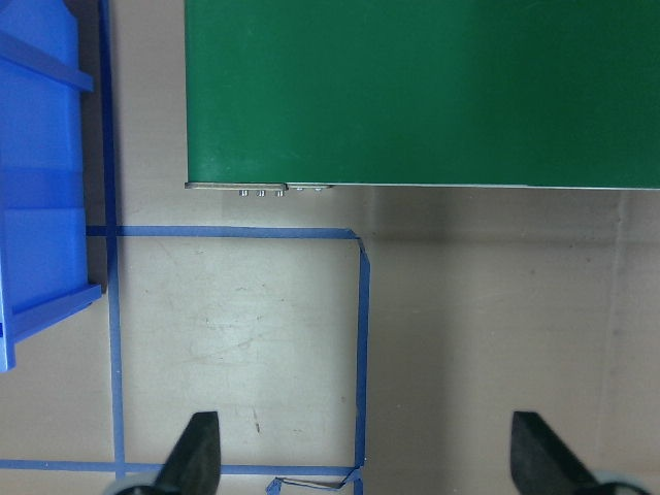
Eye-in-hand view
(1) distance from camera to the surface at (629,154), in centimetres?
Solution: ~37.4 cm
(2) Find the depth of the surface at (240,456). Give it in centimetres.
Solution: ~47.7 cm
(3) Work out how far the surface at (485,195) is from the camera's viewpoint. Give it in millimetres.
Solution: ~447 mm
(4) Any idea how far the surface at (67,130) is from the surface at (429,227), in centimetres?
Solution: ~33.1 cm
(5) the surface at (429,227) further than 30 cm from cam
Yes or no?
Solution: Yes
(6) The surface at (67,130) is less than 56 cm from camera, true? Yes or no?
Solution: Yes
